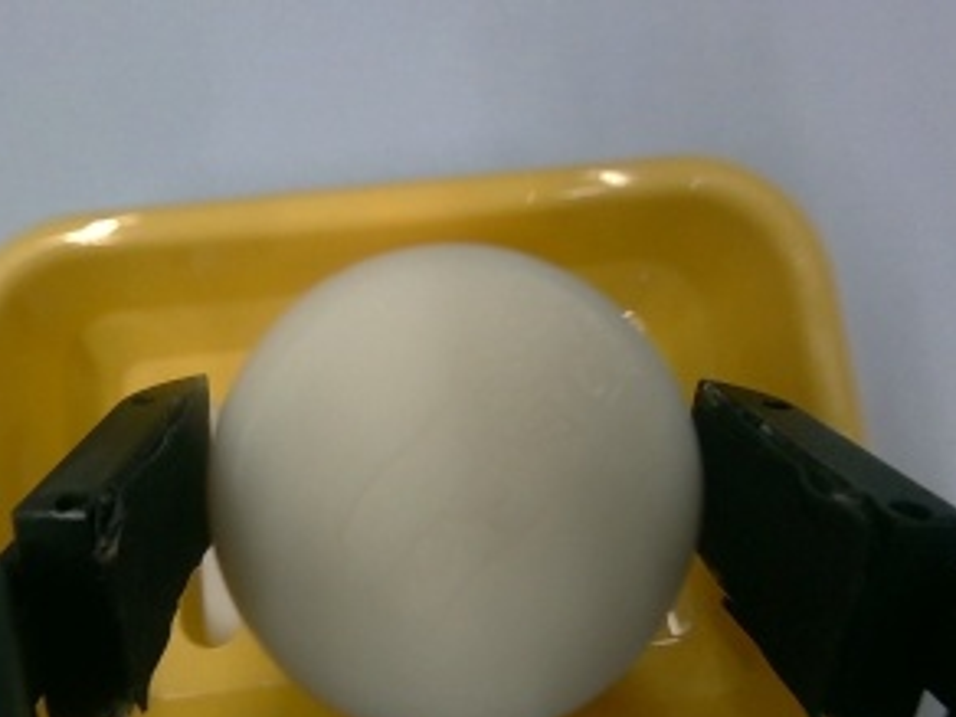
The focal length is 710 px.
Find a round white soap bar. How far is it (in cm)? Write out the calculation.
Position in the image: (456, 459)
Edges: (343, 712), (563, 273)
Span in the image = √((563 − 343)² + (712 − 273)²) = 491 px
True span ≈ 6.2 cm
Distance from the camera = focal length × true span ÷ span in the image = 710 × 6.2 ÷ 491 = 9.0 cm
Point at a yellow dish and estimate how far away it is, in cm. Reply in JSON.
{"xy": [122, 302], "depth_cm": 11.7}
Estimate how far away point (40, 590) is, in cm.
6.6
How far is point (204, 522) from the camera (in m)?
0.087
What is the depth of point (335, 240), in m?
0.107
